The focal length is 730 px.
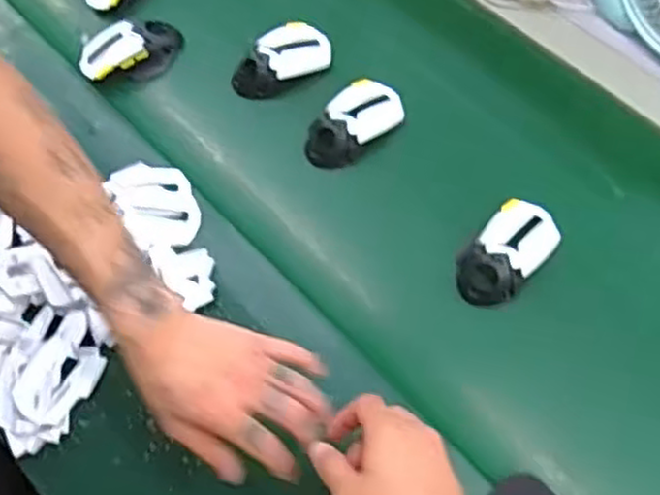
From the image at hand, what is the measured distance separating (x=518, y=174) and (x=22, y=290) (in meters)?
0.536

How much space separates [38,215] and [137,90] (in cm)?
39.4

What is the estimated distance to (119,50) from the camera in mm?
881

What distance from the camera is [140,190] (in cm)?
80.4

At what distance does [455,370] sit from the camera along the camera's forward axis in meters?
0.755

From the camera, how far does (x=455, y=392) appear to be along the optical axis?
75.3cm

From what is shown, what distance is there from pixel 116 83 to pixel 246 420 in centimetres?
50.8

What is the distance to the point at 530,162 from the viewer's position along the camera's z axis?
2.509 ft

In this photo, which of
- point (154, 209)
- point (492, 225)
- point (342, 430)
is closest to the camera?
point (342, 430)

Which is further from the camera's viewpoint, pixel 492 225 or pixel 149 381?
pixel 492 225

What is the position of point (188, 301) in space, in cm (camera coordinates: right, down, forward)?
(-14.3, 5.4, 75.7)

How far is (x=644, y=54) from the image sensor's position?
0.813m

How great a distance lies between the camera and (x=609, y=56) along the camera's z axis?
0.845m

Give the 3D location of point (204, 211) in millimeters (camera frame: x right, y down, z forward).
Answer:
(-137, -40, 806)

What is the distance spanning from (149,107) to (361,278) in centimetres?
33.6

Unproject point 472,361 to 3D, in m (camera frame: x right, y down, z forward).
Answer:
(0.148, 0.118, 0.755)

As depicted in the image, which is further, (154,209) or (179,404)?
(154,209)

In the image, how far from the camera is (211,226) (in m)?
0.799

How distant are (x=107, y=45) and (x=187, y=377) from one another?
0.499 metres

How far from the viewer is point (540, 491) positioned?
64.7 cm

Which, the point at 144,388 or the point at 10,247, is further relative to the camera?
the point at 10,247

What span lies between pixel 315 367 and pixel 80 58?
0.530 m

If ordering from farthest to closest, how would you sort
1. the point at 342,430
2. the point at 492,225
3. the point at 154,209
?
1. the point at 154,209
2. the point at 492,225
3. the point at 342,430
